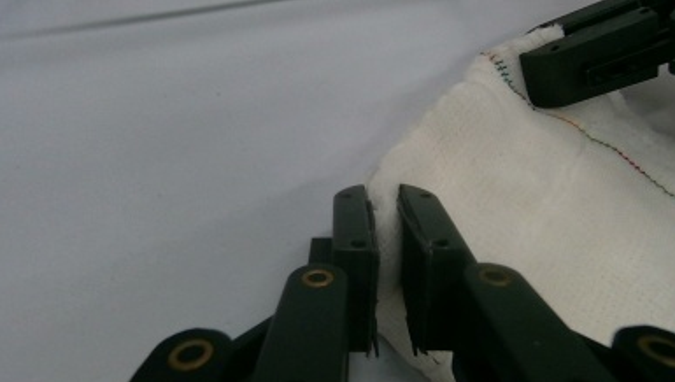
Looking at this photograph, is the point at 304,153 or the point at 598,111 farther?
the point at 598,111

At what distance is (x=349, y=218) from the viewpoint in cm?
8.2

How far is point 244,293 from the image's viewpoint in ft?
0.339

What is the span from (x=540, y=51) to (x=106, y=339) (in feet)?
0.524

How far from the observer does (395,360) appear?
0.088 m

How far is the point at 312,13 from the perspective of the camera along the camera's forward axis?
15.9 cm

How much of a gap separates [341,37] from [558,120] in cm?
8.9

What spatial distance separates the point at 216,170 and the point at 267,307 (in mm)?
45

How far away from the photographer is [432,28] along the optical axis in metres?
0.170

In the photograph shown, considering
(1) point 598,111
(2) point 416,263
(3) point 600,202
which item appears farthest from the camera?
(1) point 598,111

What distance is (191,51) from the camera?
13.8 cm

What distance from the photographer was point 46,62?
0.407ft

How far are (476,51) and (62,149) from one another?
0.528ft

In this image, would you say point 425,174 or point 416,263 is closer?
point 416,263

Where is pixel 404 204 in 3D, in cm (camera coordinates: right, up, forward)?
(1.6, -0.3, 8.9)

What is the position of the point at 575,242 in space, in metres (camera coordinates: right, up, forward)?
(0.068, -0.015, 0.107)

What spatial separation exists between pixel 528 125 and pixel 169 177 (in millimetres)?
118

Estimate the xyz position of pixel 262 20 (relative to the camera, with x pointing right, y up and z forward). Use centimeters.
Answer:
(-3.0, 6.8, 15.1)

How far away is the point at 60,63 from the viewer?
125 millimetres

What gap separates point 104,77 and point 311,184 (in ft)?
0.252

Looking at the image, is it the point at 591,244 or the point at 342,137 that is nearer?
the point at 591,244

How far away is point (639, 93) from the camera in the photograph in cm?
17.3

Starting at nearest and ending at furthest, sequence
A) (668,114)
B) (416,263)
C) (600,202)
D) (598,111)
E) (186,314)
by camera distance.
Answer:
(416,263), (186,314), (600,202), (598,111), (668,114)
